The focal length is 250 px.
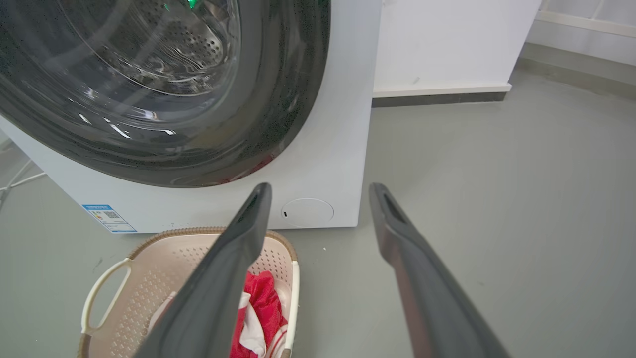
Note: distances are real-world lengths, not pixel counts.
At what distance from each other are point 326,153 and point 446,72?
2.201 ft

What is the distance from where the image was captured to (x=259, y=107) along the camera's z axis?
12.52 inches

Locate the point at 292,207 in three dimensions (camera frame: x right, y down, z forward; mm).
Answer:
(-49, 60, 509)

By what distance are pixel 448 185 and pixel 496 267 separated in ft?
0.755

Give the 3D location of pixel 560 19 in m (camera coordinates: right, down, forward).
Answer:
(1.083, -0.702, 1.014)

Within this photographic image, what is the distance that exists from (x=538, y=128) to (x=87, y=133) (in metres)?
1.162

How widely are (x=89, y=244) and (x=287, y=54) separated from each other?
29.00 inches

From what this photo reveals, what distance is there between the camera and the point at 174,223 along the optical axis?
0.562 m

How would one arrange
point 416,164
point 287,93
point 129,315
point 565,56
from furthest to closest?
point 565,56 → point 416,164 → point 129,315 → point 287,93

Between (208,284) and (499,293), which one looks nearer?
(208,284)

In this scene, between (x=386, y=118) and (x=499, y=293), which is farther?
(x=386, y=118)

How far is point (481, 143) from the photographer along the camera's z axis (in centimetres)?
75.4

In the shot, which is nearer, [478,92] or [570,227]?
[570,227]

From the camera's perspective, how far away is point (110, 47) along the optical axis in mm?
354

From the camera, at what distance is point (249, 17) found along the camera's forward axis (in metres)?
0.253

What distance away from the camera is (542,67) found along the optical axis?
1.090m

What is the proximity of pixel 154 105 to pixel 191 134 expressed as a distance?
0.257 ft

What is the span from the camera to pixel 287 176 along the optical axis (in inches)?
17.59

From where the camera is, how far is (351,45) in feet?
0.953

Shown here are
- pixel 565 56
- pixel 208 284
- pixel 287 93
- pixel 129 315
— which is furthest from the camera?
pixel 565 56

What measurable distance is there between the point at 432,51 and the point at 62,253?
1203 mm

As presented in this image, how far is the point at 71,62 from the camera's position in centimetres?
33.3

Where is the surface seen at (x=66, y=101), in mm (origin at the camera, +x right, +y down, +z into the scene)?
(-359, -111, 340)
